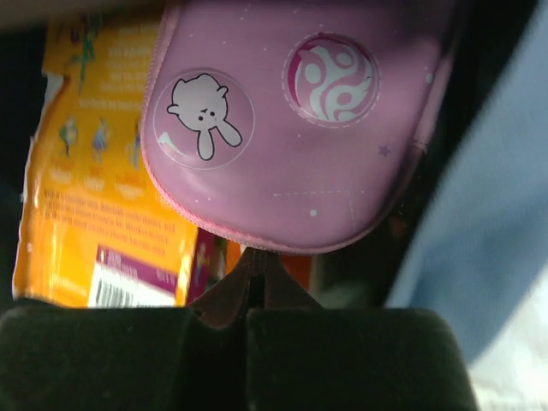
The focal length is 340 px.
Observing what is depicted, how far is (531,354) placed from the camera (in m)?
0.15

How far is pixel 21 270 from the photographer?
0.650 feet

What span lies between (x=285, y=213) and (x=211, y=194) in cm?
2.5

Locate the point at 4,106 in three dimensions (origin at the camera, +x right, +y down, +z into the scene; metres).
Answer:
(-0.170, -0.063, 0.208)

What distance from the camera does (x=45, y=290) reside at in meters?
0.20

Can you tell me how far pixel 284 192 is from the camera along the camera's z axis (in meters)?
0.11

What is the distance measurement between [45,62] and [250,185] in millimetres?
188

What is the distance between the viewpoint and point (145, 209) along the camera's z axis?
0.17 metres

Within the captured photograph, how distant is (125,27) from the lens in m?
0.18

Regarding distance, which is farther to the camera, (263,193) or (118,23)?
(118,23)

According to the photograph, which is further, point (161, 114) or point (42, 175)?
point (42, 175)

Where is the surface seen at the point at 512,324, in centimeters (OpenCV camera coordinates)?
(10.7, 5.3, 15.0)

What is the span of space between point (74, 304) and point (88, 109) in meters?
0.11

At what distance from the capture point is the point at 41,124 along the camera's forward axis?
0.674 ft

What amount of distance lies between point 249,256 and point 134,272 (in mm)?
77

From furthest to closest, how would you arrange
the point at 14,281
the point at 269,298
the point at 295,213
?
the point at 14,281 → the point at 295,213 → the point at 269,298

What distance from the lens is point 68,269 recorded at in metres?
0.19
